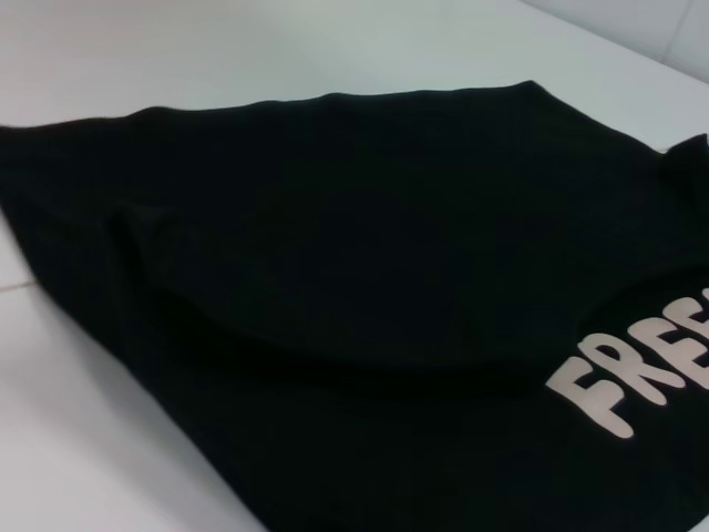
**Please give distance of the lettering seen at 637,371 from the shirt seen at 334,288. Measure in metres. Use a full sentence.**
The actual distance between the lettering seen at 637,371 and the shirt seen at 334,288 is close to 0.154 meters.

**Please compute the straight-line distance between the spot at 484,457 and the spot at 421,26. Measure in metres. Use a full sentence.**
In the real scene, the spot at 484,457 and the spot at 421,26 are separated by 0.638 meters, point to point.

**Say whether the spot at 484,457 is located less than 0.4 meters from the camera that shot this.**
yep

